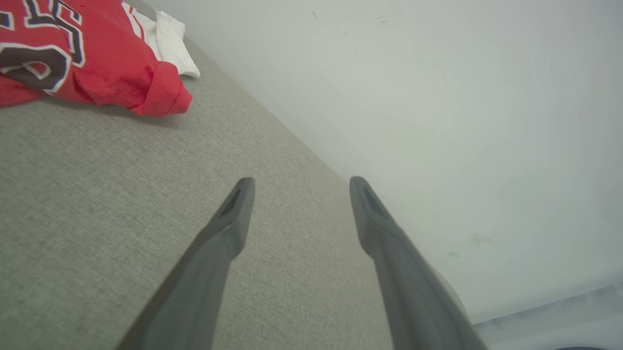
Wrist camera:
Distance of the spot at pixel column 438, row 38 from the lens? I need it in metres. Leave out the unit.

0.50

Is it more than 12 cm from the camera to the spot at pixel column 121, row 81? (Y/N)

Y

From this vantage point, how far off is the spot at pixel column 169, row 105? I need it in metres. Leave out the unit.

0.21

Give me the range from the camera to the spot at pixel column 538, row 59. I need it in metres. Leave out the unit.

0.49

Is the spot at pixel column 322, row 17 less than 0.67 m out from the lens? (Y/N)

Y

